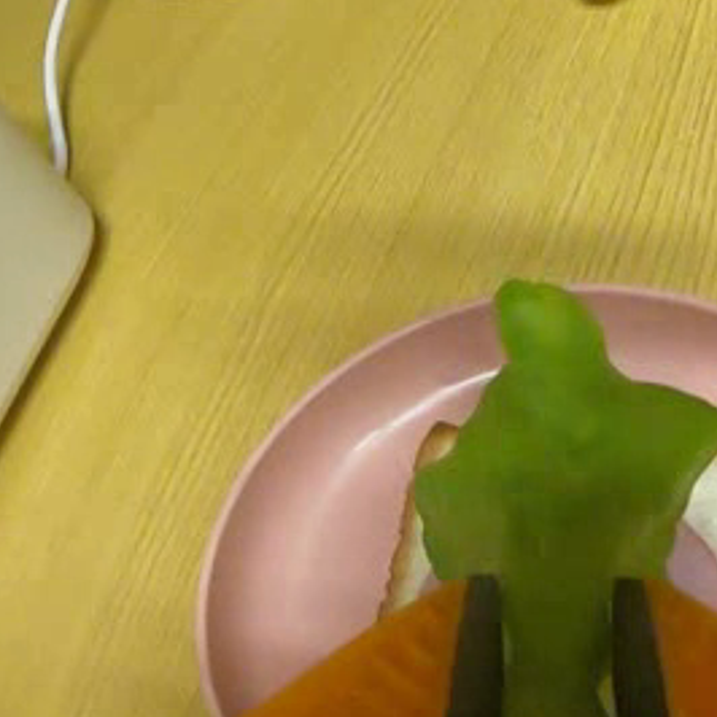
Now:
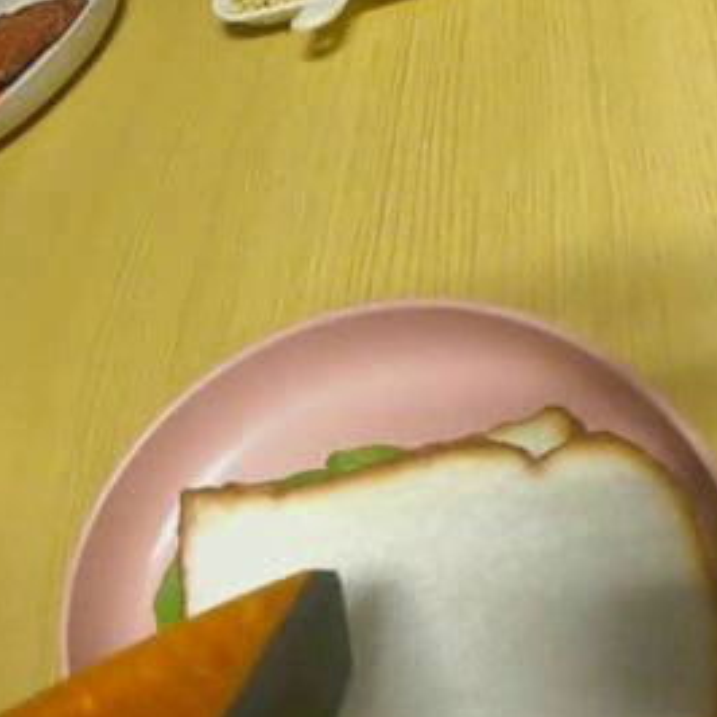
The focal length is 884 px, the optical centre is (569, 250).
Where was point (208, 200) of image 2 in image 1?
[451, 118]
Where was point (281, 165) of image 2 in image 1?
[540, 107]
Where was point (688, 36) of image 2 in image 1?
out of view
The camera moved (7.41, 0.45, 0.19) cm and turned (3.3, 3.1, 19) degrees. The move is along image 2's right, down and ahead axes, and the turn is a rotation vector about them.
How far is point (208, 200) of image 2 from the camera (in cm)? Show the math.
Same point in image 1: (451, 118)
Lens distortion: too large to triangulate
Depth ≈ 36.4 cm
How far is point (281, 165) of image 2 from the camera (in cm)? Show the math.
Same point in image 1: (540, 107)
Lens distortion: too large to triangulate
Depth ≈ 36.3 cm
